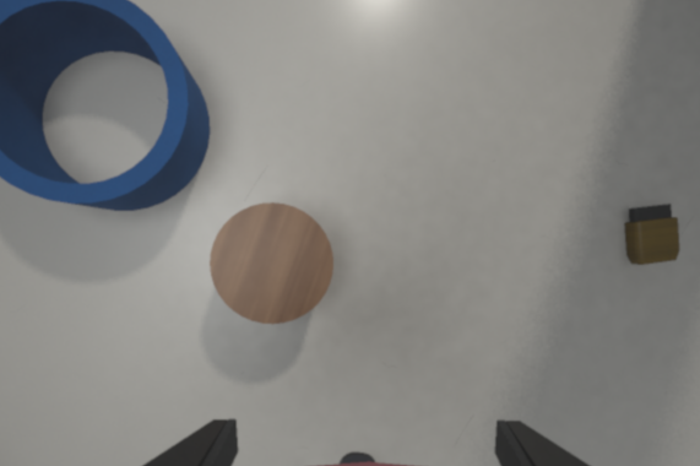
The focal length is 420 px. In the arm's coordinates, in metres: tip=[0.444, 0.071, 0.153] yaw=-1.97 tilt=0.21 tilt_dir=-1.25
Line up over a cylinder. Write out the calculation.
Cylinder: pixel (271, 263)
Spot straight below the gripper: (325, 322)
Error right in the picture ≈ -0.028 m
Error up in the picture ≈ 0.037 m
Picture right, in the arm's axes = (cos(yaw), sin(yaw)) = (cos(-1.97), sin(-1.97)) = (-0.389, -0.921)
Picture up, in the arm's axes = (-sin(yaw), cos(yaw)) = (0.921, -0.389)
Move = error right × picture right + error up × picture up = -0.028 × (-0.389, -0.921) + 0.037 × (0.921, -0.389) = (0.045, 0.011) m
Goal = tip + move = (0.444, 0.071) + (0.045, 0.011) = (0.489, 0.082) m
Length of the move = √(0.045² + 0.011²) = 0.046 m
Lined up already (within 0.02 m)? 0.046 ≥ 0.02, so no
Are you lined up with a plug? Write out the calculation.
Plug: pixel (651, 234)
Spot straight below the gripper: (325, 322)
Error right in the picture ≈ 0.201 m
Error up in the picture ≈ 0.050 m
Picture right, in the arm's axes = (cos(yaw), sin(yaw)) = (cos(-1.97), sin(-1.97)) = (-0.389, -0.921)
Picture up, in the arm's axes = (-sin(yaw), cos(yaw)) = (0.921, -0.389)
Move = error right × picture right + error up × picture up = 0.201 × (-0.389, -0.921) + 0.050 × (0.921, -0.389) = (-0.032, -0.205) m
Goal = tip + move = (0.444, 0.071) + (-0.032, -0.205) = (0.412, -0.134) m
Length of the move = √((-0.032)² + (-0.205)²) = 0.207 m
Lined up (within 0.02 m)? 0.207 ≥ 0.02, so no
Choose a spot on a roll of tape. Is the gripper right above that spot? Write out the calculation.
Roll of tape: pixel (30, 64)
Spot straight below the gripper: (325, 322)
Error right in the picture ≈ -0.141 m
Error up in the picture ≈ 0.131 m
Picture right, in the arm's axes = (cos(yaw), sin(yaw)) = (cos(-1.97), sin(-1.97)) = (-0.389, -0.921)
Picture up, in the arm's axes = (-sin(yaw), cos(yaw)) = (0.921, -0.389)
Move = error right × picture right + error up × picture up = -0.141 × (-0.389, -0.921) + 0.131 × (0.921, -0.389) = (0.175, 0.079) m
Goal = tip + move = (0.444, 0.071) + (0.175, 0.079) = (0.619, 0.150) m
Length of the move = √(0.175² + 0.079²) = 0.192 m
Lined up (within 0.02 m)? 0.192 ≥ 0.02, so no
